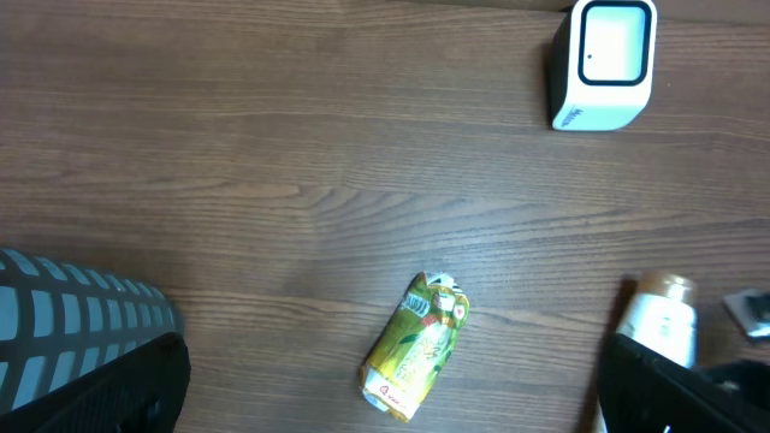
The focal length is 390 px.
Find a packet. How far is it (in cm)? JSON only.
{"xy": [413, 349], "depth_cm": 36.3}
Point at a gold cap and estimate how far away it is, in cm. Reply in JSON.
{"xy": [664, 284], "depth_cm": 38.9}
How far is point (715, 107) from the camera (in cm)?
46.9
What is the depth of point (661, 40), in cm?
48.7
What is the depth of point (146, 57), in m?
0.473
